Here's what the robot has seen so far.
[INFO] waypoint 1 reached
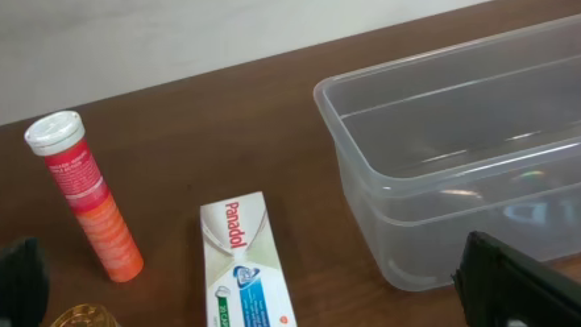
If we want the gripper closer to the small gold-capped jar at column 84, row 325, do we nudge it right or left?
left

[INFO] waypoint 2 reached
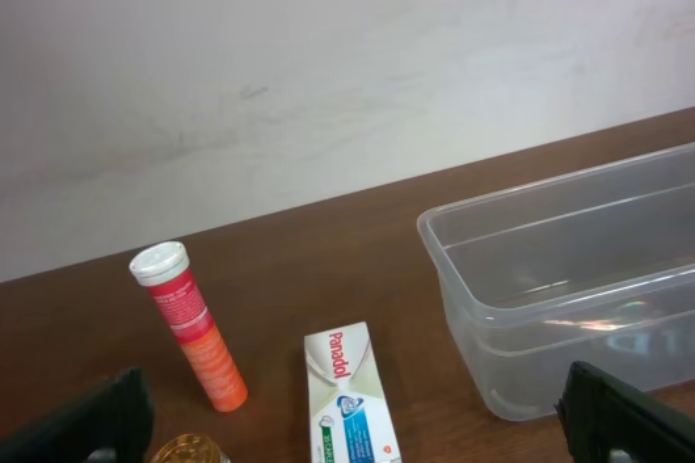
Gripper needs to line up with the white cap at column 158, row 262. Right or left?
left

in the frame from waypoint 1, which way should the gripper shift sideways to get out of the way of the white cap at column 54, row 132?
right

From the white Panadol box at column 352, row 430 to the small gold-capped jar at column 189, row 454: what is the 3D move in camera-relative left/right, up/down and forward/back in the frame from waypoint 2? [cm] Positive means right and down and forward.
[-8.9, +0.3, -2.4]

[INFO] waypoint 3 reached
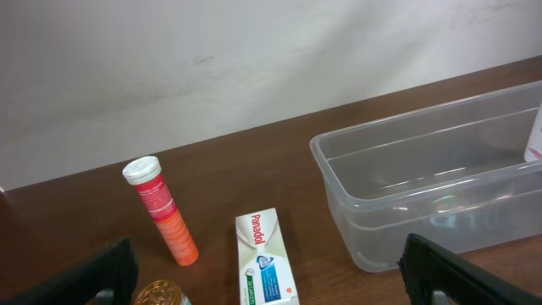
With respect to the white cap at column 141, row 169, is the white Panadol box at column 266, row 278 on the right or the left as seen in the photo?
right

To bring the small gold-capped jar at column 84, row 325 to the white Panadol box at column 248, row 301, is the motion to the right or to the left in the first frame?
right

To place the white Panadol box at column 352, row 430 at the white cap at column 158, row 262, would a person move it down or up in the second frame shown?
up

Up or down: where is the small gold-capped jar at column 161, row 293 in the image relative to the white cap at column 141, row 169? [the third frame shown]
down

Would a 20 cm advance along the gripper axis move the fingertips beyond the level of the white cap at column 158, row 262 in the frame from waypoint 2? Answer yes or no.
yes

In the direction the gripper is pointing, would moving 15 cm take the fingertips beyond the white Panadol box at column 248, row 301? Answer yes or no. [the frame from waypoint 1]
yes

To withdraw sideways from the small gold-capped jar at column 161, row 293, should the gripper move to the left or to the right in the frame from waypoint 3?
right

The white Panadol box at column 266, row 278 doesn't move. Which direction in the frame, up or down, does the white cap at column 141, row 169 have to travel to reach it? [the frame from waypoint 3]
down

